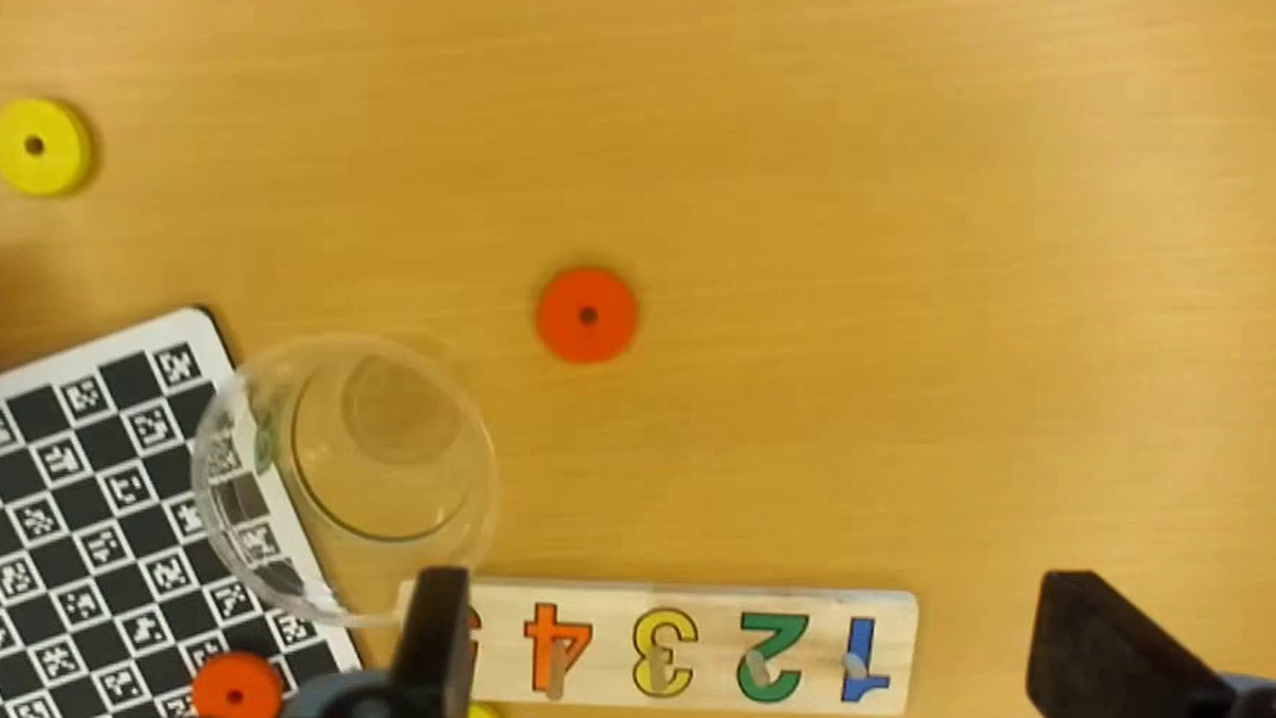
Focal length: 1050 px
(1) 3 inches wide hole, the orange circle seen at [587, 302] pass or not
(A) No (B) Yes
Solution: B
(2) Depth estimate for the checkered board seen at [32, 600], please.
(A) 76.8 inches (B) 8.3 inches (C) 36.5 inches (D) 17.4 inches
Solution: D
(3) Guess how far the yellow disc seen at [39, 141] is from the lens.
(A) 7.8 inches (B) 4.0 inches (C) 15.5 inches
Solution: C
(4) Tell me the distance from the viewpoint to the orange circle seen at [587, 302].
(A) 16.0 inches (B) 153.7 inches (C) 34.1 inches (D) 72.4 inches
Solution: A
